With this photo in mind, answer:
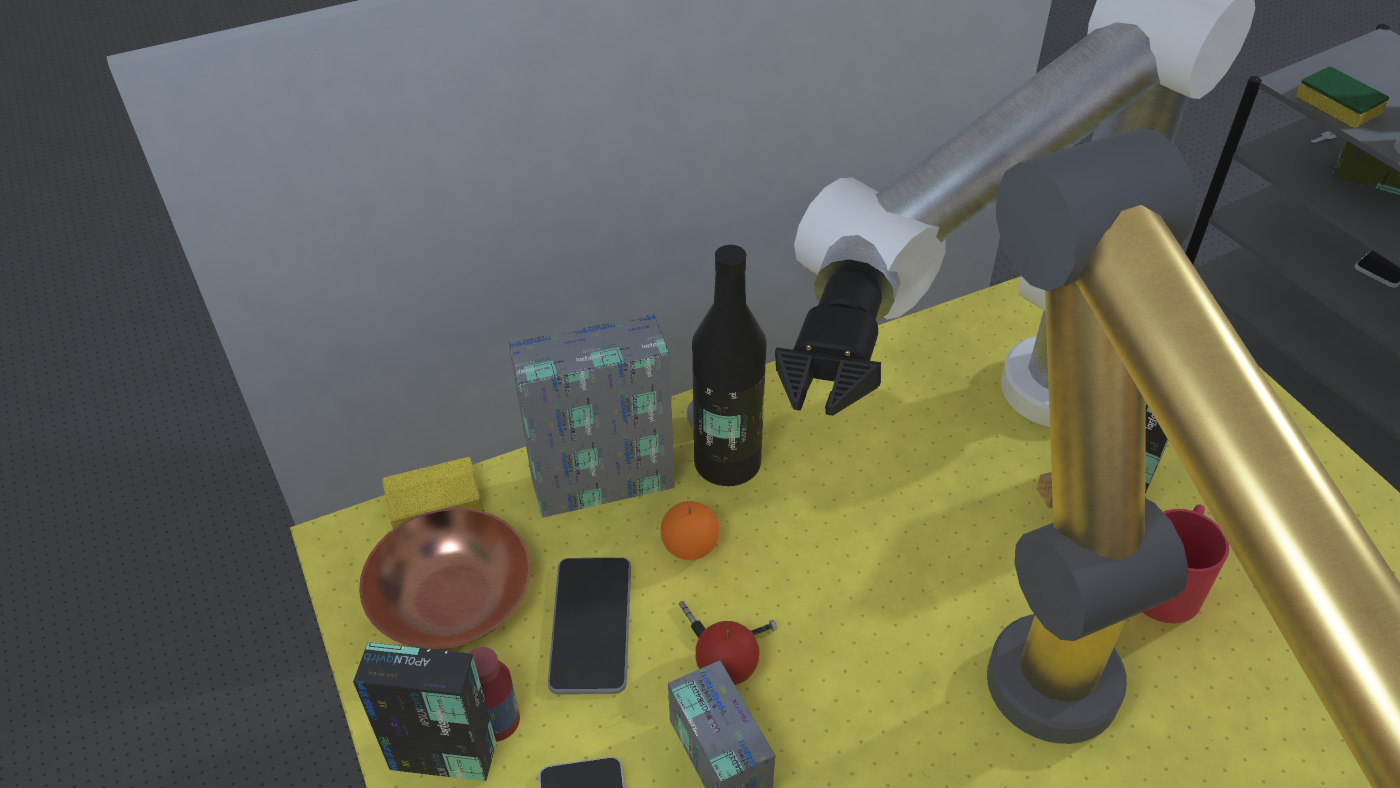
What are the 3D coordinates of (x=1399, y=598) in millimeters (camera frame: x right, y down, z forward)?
(407, 119, 706)

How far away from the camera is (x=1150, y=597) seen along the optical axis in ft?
3.281

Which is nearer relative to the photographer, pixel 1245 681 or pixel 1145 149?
pixel 1145 149

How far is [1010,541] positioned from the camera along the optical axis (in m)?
1.293

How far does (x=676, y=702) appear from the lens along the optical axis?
3.589ft

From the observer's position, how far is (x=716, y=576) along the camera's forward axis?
4.148ft

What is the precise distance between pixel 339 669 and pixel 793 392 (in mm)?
539

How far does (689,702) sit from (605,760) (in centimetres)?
10.3

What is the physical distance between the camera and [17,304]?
2.531 metres

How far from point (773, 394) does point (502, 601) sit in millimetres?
414

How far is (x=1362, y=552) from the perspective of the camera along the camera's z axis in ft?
2.356

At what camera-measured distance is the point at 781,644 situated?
3.962ft

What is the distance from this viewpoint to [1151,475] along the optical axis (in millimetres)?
1262

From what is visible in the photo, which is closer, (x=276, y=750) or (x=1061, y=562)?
(x=1061, y=562)

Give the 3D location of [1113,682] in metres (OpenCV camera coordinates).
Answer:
(0.387, 0.270, 1.136)

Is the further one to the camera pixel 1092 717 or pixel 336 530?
pixel 336 530

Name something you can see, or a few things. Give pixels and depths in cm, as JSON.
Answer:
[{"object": "box", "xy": [596, 413], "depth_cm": 122.5}]

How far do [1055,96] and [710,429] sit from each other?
476 mm
